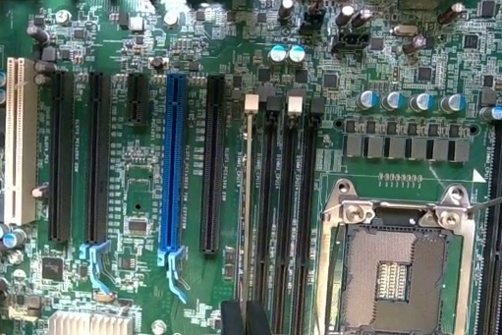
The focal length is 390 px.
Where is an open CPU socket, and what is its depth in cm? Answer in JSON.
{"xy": [390, 272], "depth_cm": 19.8}
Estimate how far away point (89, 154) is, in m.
0.202
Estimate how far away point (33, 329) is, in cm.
21.8
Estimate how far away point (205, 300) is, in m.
0.208
